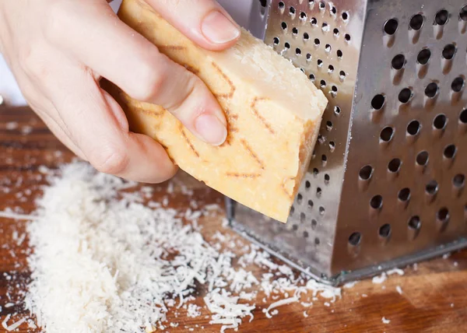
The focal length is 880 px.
The maximum extent of the grated cheese pile at [142, 263] is roughly 14 centimetres.
